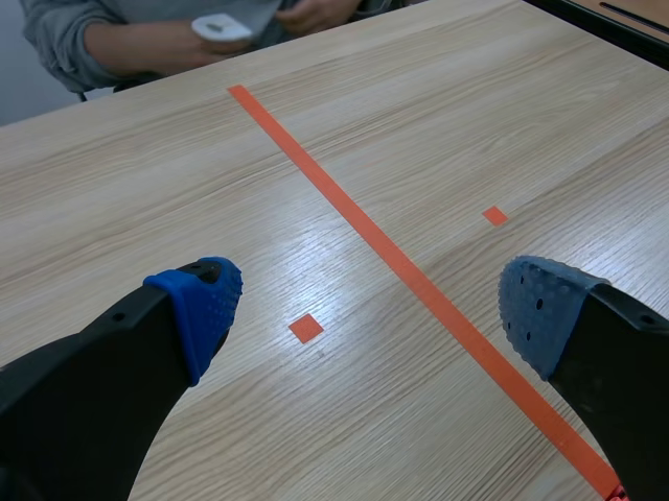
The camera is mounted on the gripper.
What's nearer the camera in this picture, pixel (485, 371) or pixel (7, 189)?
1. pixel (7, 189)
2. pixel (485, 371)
2.
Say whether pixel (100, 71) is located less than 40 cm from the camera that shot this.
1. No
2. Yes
1.
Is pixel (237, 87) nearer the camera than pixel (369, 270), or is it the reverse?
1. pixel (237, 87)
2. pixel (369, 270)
2.
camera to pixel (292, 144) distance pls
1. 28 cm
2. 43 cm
2.
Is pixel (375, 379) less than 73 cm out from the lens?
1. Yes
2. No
1.
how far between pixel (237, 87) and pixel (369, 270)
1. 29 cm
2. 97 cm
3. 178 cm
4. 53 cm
1.
